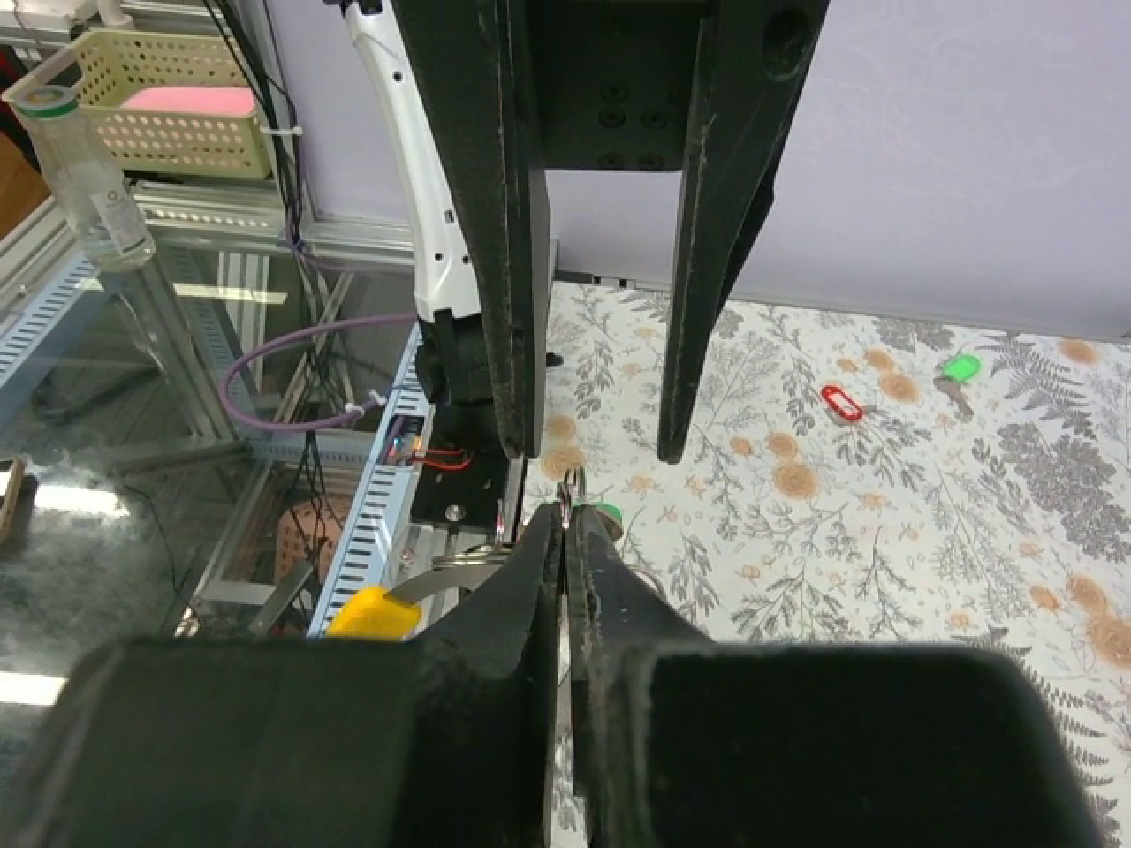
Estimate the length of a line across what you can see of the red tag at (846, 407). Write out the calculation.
True span ≈ 4.6 cm
Opposite edges: (824, 387), (859, 419)
Apparent span = √((859 − 824)² + (419 − 387)²) = 47 px
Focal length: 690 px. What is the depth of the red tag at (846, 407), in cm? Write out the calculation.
Depth = focal length × true span ÷ apparent span = 690 × 4.6 ÷ 47 = 67.5 cm
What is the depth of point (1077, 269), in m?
0.778
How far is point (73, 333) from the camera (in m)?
0.657
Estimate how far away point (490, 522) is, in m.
0.543
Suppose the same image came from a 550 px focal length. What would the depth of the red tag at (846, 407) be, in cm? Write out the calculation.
Depth = focal length × true span ÷ apparent span = 550 × 4.6 ÷ 47 = 53.8 cm
